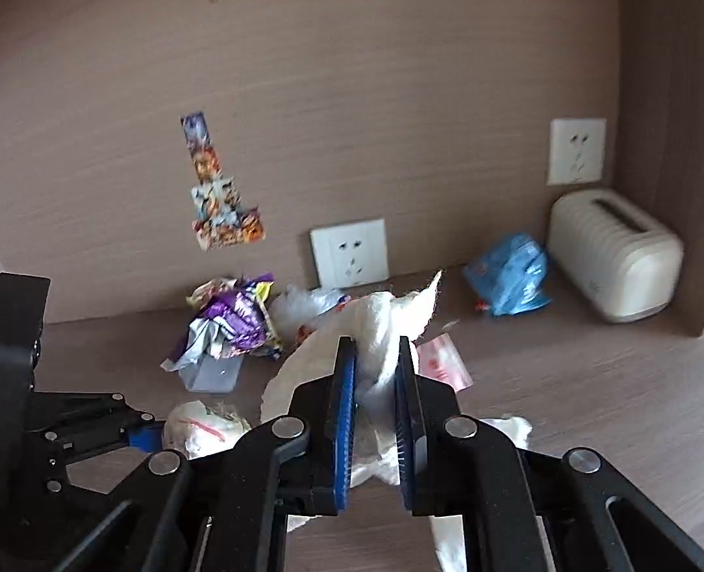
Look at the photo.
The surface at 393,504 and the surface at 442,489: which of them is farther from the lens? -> the surface at 393,504
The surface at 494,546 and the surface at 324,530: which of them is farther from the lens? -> the surface at 324,530
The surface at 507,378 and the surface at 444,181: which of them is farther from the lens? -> the surface at 444,181
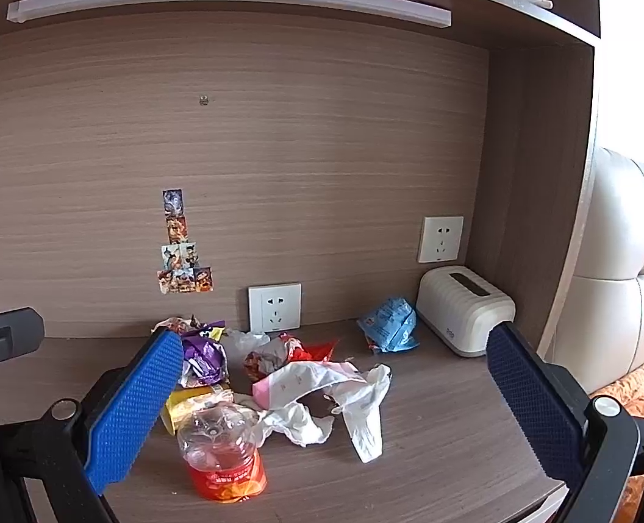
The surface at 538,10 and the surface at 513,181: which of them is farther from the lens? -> the surface at 513,181
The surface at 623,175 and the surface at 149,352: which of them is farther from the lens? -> the surface at 623,175
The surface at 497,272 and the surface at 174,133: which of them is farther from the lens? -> the surface at 497,272
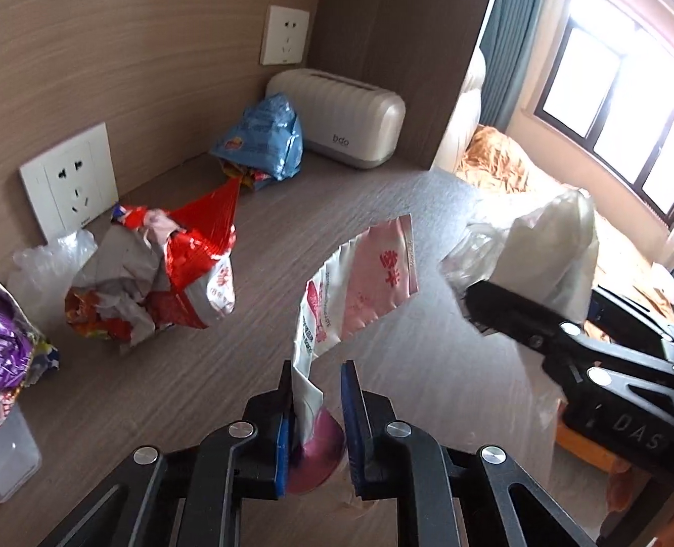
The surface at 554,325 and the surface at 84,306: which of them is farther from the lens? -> the surface at 84,306
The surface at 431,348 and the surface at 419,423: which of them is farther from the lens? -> the surface at 431,348
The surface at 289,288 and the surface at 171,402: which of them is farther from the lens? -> the surface at 289,288
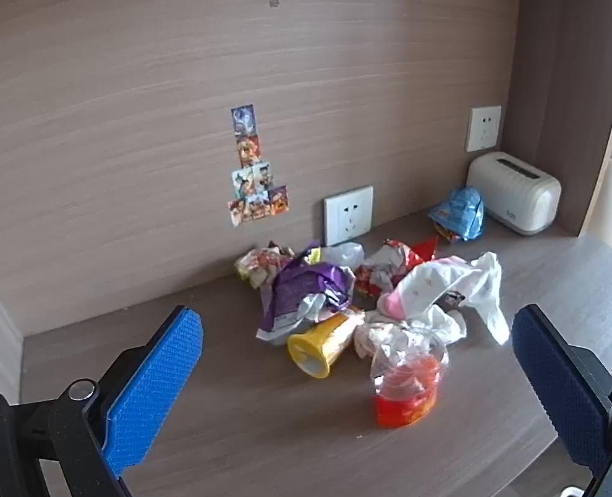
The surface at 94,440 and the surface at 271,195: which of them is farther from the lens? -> the surface at 271,195
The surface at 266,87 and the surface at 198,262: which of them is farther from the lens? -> the surface at 198,262
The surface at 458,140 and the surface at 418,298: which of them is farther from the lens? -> the surface at 458,140
